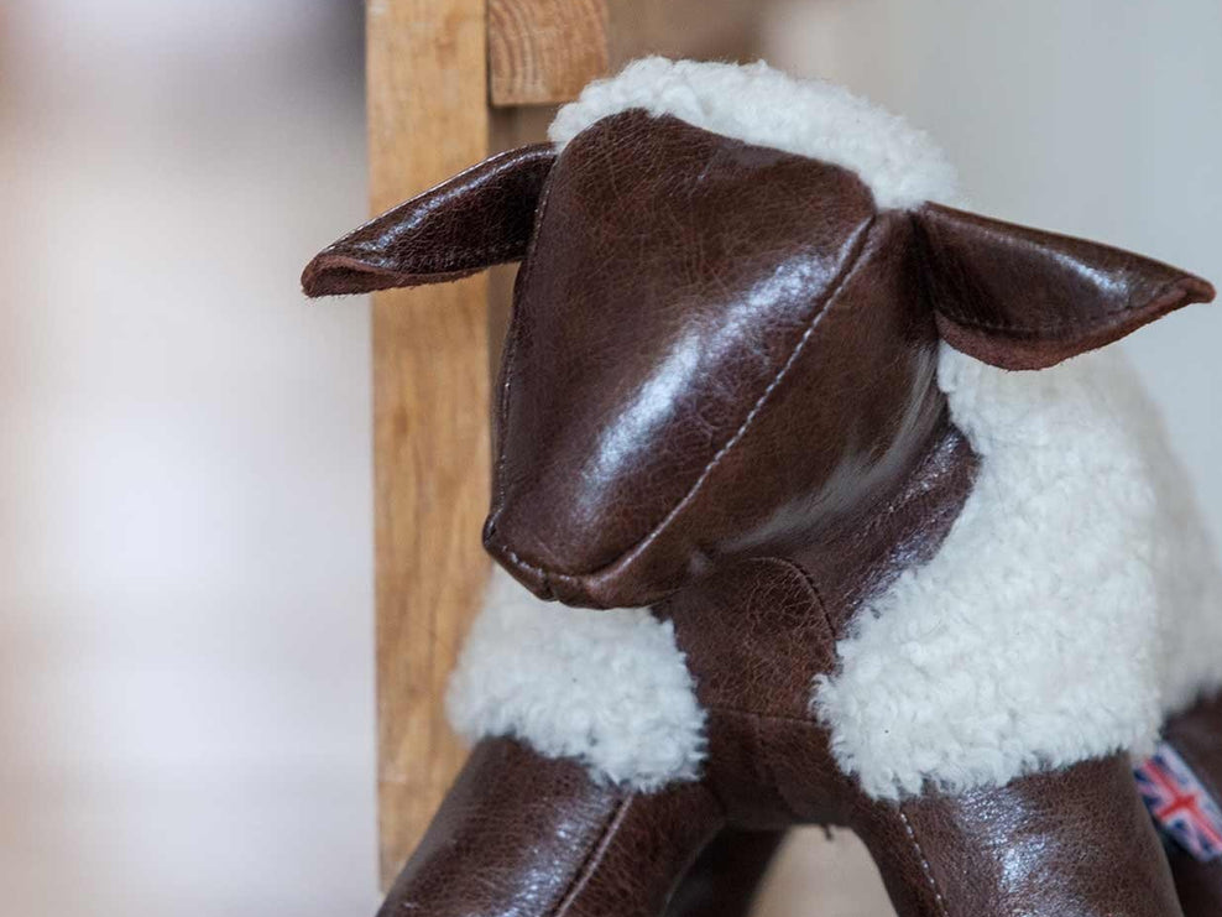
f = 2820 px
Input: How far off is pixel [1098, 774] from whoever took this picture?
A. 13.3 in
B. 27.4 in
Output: B. 27.4 in
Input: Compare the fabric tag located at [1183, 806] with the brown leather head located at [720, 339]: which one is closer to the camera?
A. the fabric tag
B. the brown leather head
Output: B. the brown leather head
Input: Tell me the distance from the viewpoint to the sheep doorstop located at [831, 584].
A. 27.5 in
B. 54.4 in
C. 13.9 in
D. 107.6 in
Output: A. 27.5 in
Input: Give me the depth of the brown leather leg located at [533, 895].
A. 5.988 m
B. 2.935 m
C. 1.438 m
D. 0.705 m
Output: D. 0.705 m
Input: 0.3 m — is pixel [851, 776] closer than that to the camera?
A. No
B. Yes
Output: A. No
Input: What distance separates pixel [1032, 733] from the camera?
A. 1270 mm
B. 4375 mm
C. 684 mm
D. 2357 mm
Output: C. 684 mm
